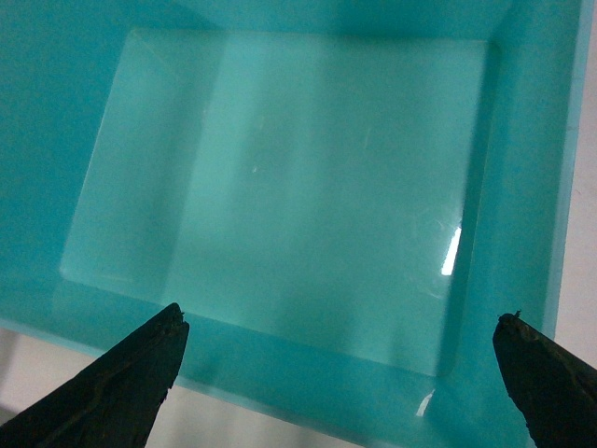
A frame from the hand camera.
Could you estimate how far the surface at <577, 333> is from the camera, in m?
Roughly 0.209m.
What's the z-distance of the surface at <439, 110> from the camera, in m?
Approximately 0.253m.
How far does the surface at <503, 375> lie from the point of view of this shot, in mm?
The camera is 95mm from the surface at <503, 375>.
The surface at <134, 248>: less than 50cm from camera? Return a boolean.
true
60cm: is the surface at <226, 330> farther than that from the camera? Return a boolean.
false
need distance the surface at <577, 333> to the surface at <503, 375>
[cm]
15.5cm or so.
